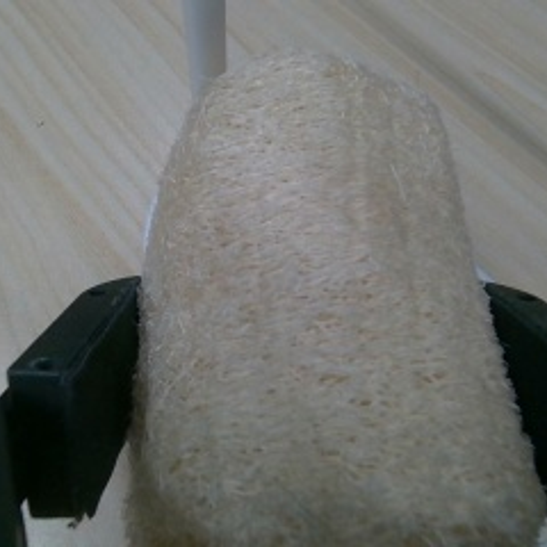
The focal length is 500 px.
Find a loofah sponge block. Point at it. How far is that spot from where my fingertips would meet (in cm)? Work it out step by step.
Where the fingertips would meet: pixel (293, 302), depth ~ 11.2 cm
Loofah sponge block: pixel (327, 434), depth ~ 6.4 cm
Ahead = object depth - fingertip depth = 6.4 - 11.2 = -4.8 cm
Right of the fingertips ~ 0.1 cm
Down from the fingertips ~ 1.4 cm
Total distance = sqrt(ahead**2 + right**2 + down**2) = sqrt((-4.8)**2 + 0.1**2 + 1.4**2) = 5.0 cm
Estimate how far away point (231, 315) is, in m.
0.075
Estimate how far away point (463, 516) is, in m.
0.060
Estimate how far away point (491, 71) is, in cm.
17.0
